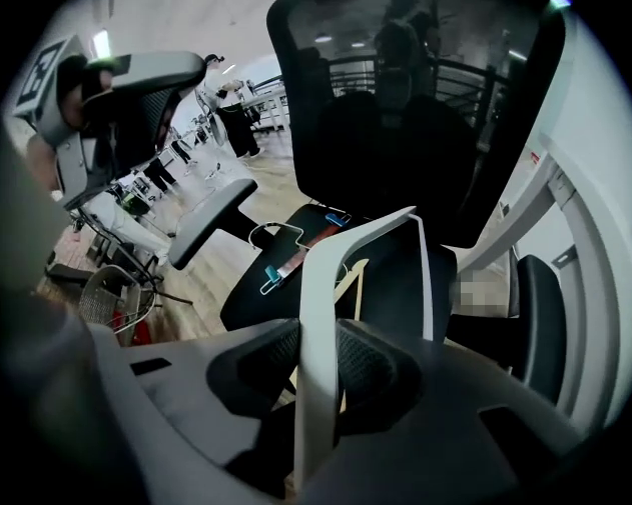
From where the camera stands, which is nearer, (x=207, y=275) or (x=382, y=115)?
(x=382, y=115)

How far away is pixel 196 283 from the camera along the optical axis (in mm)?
1083

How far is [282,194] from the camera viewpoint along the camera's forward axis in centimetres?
137.1

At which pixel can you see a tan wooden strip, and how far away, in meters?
(352, 277), 0.360 meters

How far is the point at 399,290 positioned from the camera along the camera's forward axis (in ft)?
1.06

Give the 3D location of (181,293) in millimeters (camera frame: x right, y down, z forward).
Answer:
(-1166, 371, 1060)

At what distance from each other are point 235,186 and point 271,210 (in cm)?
104.3

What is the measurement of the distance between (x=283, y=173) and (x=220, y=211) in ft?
5.01

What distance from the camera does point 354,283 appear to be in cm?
35.4

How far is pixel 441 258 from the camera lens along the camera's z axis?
0.33 meters

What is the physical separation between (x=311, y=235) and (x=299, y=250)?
61 mm

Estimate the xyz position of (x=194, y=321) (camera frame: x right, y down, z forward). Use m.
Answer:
(-0.901, 0.526, 0.915)

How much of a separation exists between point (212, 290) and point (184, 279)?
426mm

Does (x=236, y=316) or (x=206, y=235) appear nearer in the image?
(x=206, y=235)

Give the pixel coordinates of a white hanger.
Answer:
[320,294]

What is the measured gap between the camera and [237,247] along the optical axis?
1175 millimetres

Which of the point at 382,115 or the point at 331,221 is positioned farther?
the point at 331,221

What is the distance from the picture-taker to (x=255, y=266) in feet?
1.36

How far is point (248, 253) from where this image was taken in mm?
1119
